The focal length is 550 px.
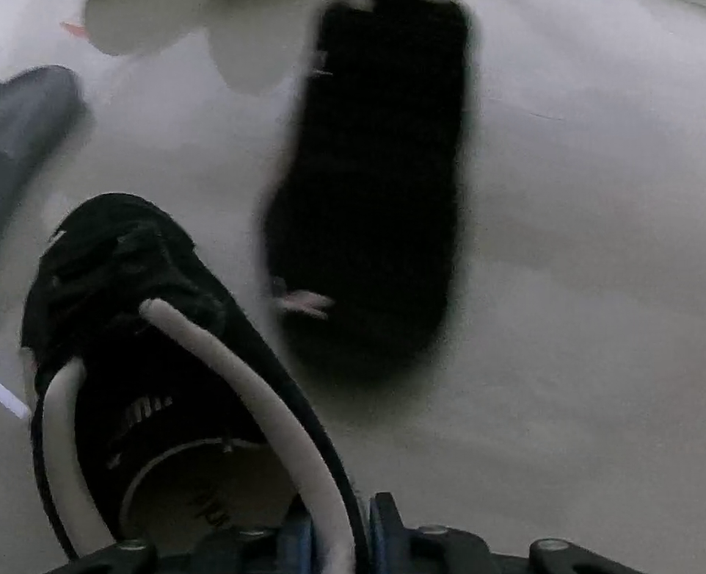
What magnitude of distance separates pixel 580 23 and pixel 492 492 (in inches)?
15.96

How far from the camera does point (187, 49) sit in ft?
1.307

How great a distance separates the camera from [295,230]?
22.7cm

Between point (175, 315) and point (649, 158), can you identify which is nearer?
point (175, 315)

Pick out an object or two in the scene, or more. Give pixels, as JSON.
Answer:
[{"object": "black sneaker", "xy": [153, 358]}]

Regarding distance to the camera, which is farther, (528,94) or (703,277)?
(528,94)

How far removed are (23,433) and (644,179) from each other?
36.1 centimetres

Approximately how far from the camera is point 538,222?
0.271 m

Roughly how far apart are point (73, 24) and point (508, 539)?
1.932 feet

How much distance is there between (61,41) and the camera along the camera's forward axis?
45.1 centimetres

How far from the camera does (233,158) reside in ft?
1.029

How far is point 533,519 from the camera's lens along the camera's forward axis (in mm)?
182

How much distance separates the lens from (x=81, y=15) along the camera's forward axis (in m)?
0.484

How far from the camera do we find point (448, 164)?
226 millimetres

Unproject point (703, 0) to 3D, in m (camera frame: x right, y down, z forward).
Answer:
(0.387, -0.341, 0.463)

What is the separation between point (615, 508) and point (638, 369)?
0.215 feet

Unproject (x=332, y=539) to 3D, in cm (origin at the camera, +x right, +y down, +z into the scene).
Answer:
(-0.4, 5.0, 10.1)

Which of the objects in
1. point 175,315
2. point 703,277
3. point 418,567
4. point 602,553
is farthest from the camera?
point 703,277
